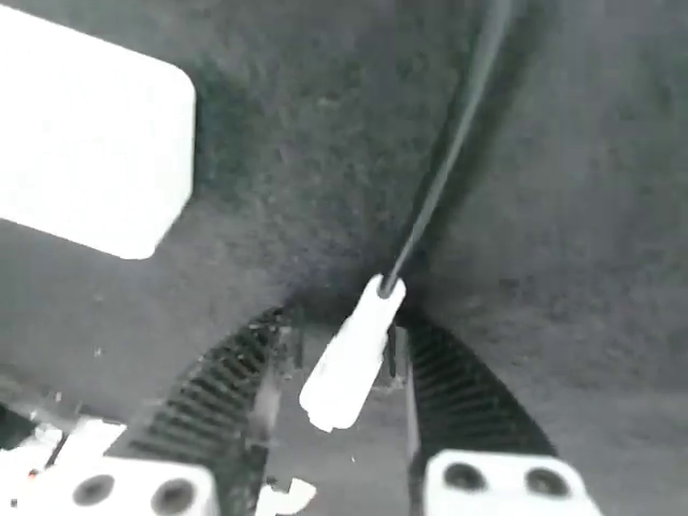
camera-to-white outlet socket located at (90, 149) distance (mm) = 92
the white two-prong plug located at (346, 364) camera range (mm) = 117
the surface at (108, 170) camera range (mm) = 94
the white two-prong plug located at (346, 364) → the surface at (517, 495) length (mm) = 50
